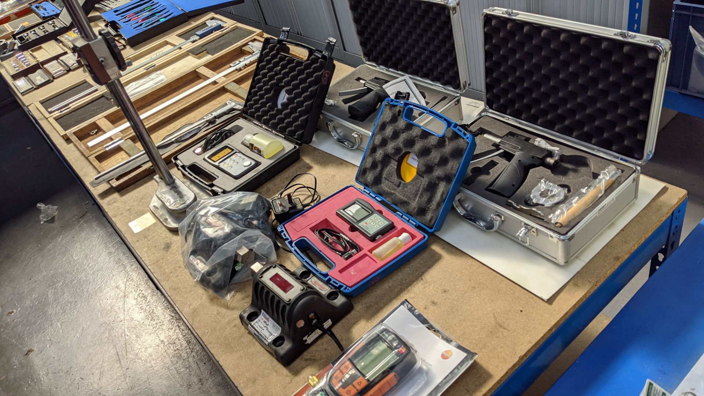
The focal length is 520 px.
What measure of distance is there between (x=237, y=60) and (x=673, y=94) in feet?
5.70

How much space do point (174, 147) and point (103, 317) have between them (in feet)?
3.64

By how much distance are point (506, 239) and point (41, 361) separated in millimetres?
2178

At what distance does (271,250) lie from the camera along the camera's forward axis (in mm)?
1354

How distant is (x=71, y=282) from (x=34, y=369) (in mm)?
464

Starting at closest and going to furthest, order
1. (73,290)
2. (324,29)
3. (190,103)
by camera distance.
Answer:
1. (190,103)
2. (73,290)
3. (324,29)

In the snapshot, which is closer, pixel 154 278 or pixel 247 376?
pixel 247 376

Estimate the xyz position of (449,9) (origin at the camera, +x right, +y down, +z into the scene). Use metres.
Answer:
(0.28, -0.53, 1.46)

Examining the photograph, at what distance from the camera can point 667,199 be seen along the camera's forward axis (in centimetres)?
129

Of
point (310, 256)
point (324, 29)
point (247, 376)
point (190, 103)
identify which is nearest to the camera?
point (247, 376)

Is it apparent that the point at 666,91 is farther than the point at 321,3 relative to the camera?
No

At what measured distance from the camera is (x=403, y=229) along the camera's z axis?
1314 mm

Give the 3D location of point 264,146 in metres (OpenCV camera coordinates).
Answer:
(-0.28, -0.16, 1.63)

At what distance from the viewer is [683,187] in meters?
2.15

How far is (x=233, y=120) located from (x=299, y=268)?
2.66 feet

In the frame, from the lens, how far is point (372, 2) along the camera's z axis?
5.55ft

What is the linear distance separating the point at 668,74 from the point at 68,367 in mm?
2730

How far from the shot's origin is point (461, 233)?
1.32 metres

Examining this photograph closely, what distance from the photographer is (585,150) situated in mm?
1336

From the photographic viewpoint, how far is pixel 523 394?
1.51 m

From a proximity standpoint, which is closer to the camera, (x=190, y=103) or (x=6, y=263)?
(x=190, y=103)

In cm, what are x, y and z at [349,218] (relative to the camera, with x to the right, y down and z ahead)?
(-1, 5, 135)

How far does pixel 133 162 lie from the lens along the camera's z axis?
5.86ft
